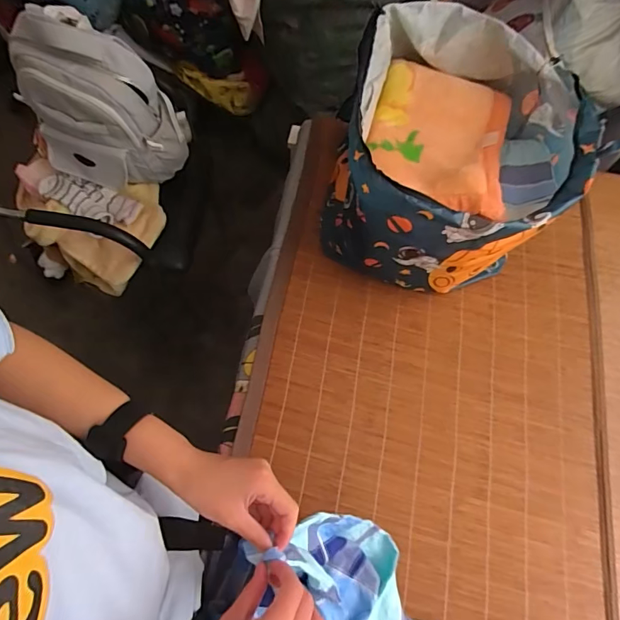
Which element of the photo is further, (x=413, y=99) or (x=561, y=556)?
(x=413, y=99)

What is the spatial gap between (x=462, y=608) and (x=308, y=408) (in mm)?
445

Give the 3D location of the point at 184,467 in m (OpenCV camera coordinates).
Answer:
(-0.116, 0.147, 0.396)

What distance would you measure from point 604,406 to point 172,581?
894 millimetres

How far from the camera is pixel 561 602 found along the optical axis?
76.3 cm

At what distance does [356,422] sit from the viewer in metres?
0.883

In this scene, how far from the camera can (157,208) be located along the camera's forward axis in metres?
1.141

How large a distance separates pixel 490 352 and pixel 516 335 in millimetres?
72

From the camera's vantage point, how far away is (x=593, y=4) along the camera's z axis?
4.197 ft

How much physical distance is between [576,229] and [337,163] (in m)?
0.595

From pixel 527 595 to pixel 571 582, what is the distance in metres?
0.084

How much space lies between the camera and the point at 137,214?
1.115 metres

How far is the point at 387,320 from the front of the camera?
983mm

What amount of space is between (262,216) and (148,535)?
1.388m

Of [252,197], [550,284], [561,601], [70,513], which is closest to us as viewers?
[70,513]

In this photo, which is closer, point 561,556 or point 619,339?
point 561,556

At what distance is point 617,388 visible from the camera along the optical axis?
0.924 metres

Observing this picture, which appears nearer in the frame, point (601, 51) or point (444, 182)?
point (444, 182)

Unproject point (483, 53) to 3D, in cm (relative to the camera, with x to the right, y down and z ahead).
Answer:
(34.8, -51.4, 91.2)

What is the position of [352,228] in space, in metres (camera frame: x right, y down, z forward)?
(0.083, -0.159, 0.866)

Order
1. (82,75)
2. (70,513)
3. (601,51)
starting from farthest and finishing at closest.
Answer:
(601,51), (82,75), (70,513)

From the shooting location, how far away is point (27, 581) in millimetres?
236

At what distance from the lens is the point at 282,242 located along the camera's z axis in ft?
3.484
